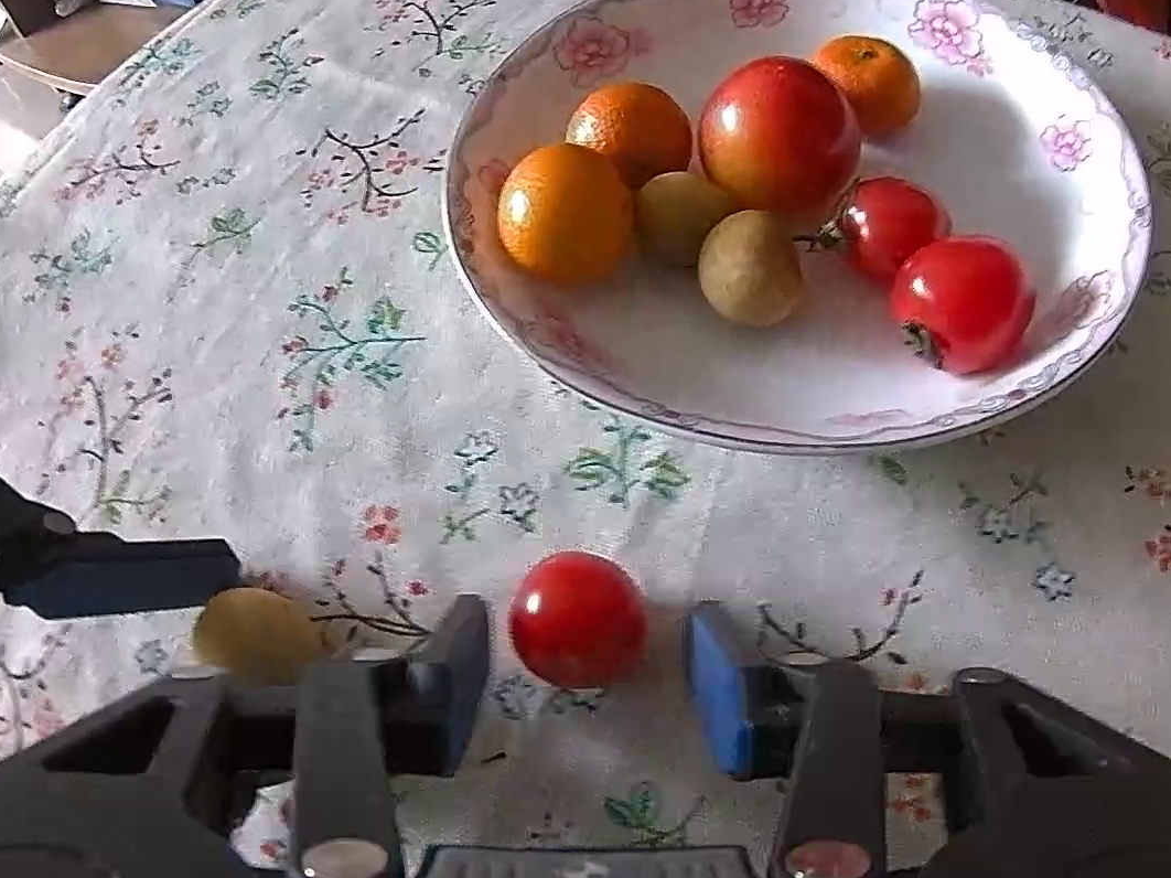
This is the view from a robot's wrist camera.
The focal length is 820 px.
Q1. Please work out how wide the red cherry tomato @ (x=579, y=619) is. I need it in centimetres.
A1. 2.4 centimetres

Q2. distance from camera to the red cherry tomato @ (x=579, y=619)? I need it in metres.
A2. 0.135 metres

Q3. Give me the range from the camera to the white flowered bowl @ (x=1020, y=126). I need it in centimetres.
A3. 20.3 centimetres

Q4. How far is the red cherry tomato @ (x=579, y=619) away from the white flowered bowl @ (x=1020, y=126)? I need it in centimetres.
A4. 18.7 centimetres

